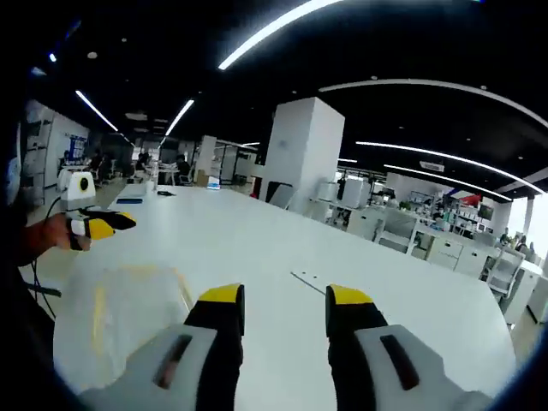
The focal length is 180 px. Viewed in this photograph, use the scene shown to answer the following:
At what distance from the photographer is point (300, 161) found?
309.5 centimetres

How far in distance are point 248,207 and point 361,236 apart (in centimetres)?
165.6

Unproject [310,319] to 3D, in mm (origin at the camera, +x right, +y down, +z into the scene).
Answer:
(50, 210, 293)

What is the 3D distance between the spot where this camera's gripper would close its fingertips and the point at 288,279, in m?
0.327

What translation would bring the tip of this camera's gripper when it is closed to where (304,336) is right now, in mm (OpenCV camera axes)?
(23, 159, 120)

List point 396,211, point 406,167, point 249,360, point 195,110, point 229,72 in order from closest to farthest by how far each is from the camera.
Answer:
point 249,360 < point 396,211 < point 229,72 < point 195,110 < point 406,167

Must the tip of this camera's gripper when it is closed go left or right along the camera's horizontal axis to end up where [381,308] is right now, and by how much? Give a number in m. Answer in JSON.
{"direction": "right", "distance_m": 0.218}

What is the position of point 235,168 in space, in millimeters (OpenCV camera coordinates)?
(-1571, -1322, 5690)

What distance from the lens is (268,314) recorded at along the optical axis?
29.2 cm

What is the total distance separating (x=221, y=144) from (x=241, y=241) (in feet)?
19.572

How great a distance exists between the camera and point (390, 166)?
508.8 cm

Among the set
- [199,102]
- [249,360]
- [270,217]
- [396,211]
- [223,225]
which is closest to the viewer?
[249,360]

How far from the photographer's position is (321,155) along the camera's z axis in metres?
3.301

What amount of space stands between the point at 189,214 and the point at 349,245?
2.536ft

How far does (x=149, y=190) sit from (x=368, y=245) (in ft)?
4.869

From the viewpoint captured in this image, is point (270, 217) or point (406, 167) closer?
point (270, 217)

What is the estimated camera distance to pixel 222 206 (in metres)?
1.096

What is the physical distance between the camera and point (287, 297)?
355 mm

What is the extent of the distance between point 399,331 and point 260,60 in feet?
10.493

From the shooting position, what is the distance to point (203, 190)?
162.9 cm

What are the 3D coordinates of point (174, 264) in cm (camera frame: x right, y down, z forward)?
(-27.2, 13.8, 37.4)

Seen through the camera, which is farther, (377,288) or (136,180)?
(136,180)

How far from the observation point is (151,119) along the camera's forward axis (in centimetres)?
443.5

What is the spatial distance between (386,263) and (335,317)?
26.64 inches

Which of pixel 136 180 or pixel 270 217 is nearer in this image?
pixel 270 217

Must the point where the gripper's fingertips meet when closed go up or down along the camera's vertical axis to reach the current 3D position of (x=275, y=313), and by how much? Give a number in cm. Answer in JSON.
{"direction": "down", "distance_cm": 14.2}

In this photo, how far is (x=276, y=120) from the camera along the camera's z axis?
3641 millimetres
